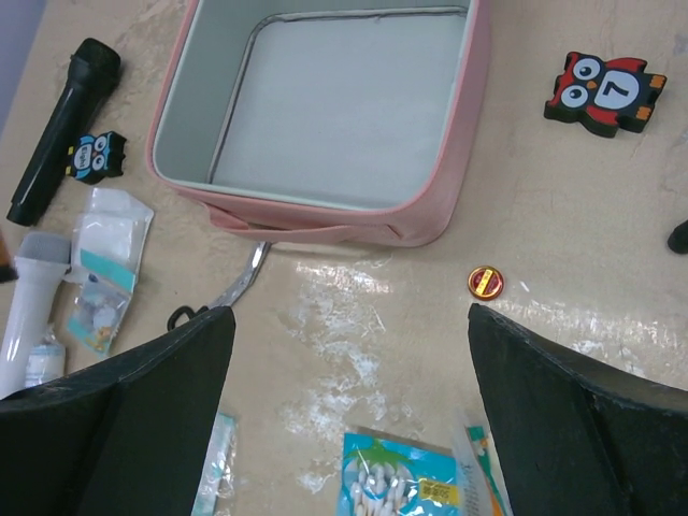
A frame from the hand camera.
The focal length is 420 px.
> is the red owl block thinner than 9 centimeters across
Yes
